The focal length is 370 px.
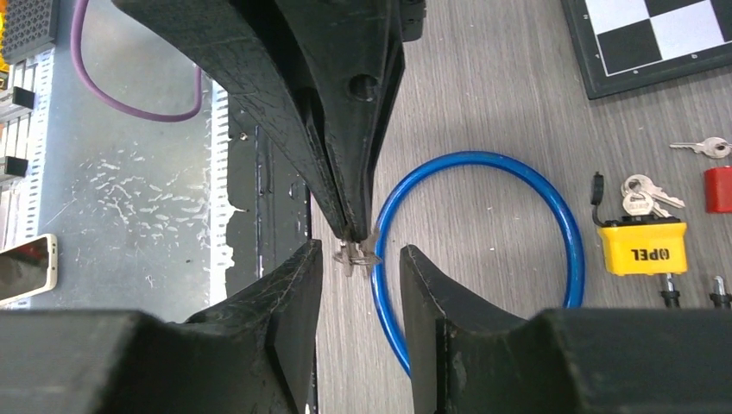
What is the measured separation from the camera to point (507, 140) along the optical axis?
32.2 cm

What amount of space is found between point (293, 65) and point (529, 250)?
26.5 centimetres

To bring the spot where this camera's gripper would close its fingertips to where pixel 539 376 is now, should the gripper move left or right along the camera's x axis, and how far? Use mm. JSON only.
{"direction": "right", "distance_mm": 20}

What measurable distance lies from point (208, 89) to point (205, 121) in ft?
0.137

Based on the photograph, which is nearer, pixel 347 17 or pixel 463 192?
pixel 347 17

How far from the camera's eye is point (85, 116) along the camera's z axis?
0.549 metres

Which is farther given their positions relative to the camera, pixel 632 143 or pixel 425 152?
pixel 425 152

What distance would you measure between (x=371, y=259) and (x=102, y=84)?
58.3 centimetres

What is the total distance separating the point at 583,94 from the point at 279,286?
1.018 ft

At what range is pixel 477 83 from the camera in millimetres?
339

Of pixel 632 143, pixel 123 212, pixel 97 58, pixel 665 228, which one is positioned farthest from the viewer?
pixel 97 58

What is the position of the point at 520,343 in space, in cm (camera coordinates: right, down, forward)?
(1.7, 1.5, 4.1)

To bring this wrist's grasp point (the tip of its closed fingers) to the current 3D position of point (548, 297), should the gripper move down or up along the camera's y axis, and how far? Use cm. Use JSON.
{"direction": "down", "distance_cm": 5.4}

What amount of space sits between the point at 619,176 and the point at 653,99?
6.5 cm

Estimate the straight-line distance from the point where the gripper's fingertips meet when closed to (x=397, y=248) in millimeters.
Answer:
199

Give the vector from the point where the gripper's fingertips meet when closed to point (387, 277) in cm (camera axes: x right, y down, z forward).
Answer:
(2.1, 4.7, 19.5)

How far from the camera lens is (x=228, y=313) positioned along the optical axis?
7.8 cm

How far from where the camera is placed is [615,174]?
11.35 inches

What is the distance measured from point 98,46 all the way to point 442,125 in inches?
21.72

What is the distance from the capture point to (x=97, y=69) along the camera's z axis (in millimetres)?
554

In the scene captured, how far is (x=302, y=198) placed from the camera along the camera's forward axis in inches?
15.37

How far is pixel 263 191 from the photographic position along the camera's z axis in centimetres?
40.8

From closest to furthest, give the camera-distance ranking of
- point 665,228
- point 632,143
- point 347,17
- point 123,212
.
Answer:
point 347,17
point 665,228
point 632,143
point 123,212

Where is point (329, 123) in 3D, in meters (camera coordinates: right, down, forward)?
(-0.012, -0.025, 0.110)

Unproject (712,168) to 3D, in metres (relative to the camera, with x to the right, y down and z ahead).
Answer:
(0.237, -0.027, 0.254)

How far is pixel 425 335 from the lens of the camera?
8.3 cm

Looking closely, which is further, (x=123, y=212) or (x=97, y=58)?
(x=97, y=58)
